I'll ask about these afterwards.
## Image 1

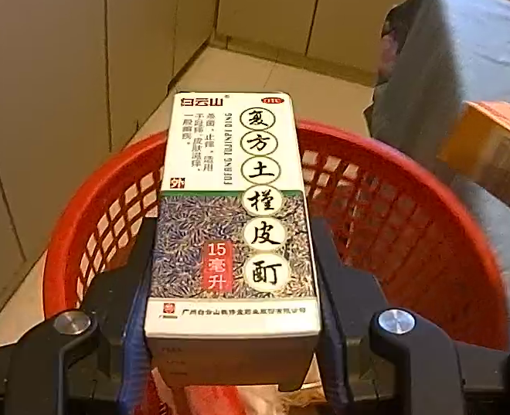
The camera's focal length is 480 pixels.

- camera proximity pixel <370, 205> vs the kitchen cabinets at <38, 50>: Pixel <370, 205>.
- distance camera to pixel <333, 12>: 150.3 centimeters.
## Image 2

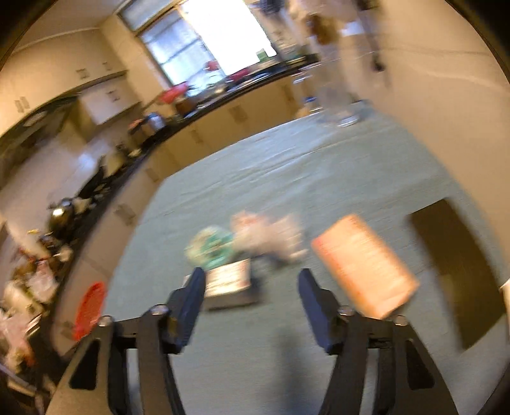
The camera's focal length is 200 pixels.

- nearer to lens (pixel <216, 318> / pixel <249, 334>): Pixel <249, 334>.
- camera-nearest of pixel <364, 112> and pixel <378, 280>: Pixel <378, 280>.
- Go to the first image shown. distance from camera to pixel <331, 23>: 153.4 centimeters.
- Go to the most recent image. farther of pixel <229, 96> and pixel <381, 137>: Pixel <229, 96>.
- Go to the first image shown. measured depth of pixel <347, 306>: 9.1 centimeters.
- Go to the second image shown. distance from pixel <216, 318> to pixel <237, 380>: 8.1 centimeters.
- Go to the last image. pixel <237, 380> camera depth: 14.6 centimeters.
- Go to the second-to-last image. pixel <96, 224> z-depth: 21.7 centimeters.
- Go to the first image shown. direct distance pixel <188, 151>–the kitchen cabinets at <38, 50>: 73.3 centimeters.
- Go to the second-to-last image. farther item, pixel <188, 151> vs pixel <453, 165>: Pixel <453, 165>.
